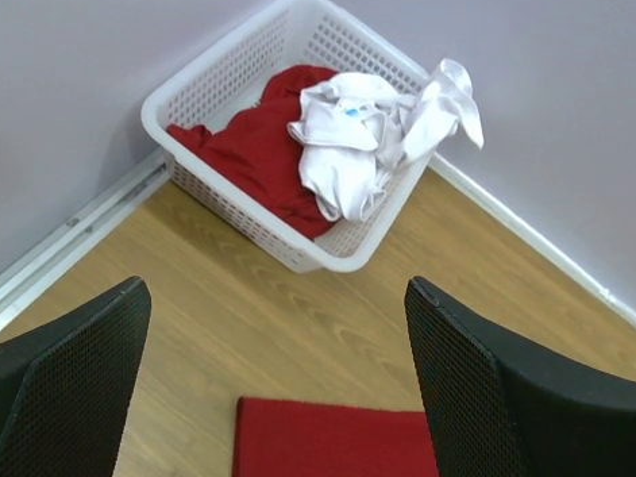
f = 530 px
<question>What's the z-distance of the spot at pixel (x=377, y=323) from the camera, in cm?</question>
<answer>60.9cm</answer>
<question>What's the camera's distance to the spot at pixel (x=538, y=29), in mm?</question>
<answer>612mm</answer>
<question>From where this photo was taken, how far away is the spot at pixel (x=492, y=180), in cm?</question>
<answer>77.7cm</answer>
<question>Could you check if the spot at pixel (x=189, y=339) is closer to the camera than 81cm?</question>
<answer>Yep</answer>
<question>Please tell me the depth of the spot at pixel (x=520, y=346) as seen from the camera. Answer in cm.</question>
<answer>9.6cm</answer>
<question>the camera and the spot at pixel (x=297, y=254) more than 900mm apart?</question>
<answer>Nope</answer>
